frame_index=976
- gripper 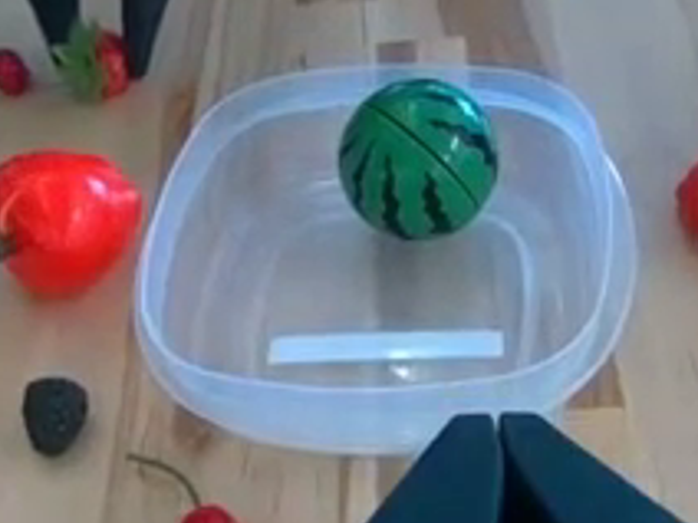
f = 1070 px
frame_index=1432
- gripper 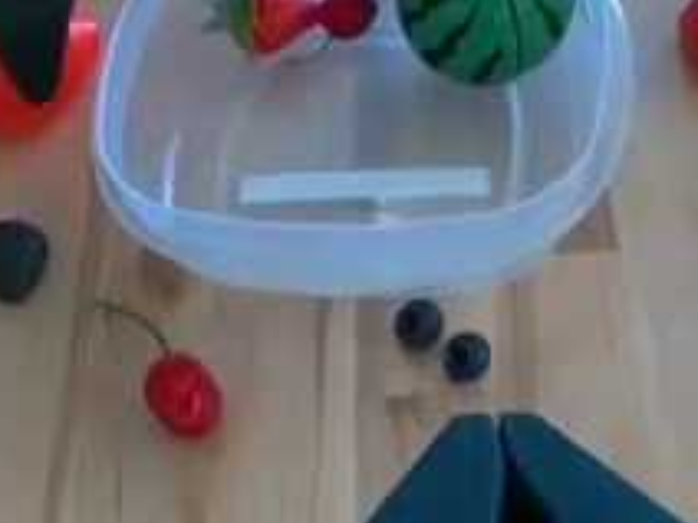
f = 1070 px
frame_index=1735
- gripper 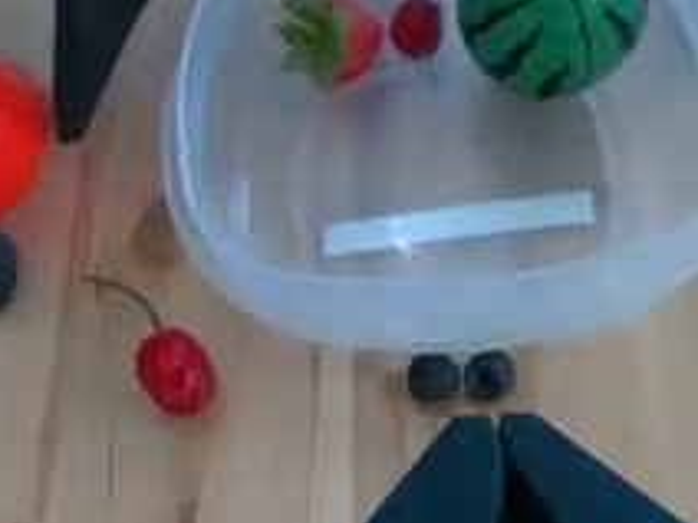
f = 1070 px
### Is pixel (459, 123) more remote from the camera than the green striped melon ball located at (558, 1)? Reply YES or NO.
YES

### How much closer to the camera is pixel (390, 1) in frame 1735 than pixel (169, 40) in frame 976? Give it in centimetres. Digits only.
16.1

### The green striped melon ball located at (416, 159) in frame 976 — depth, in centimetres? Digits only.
39.5

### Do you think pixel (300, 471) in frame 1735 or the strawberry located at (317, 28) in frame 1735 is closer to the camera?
pixel (300, 471) in frame 1735

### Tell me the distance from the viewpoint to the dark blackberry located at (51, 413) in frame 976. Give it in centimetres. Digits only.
38.6

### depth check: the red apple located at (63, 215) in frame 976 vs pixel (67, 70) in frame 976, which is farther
pixel (67, 70) in frame 976

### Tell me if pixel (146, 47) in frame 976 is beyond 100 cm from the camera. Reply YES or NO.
NO

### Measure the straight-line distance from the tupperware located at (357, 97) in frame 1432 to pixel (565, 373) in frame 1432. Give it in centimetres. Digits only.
14.3

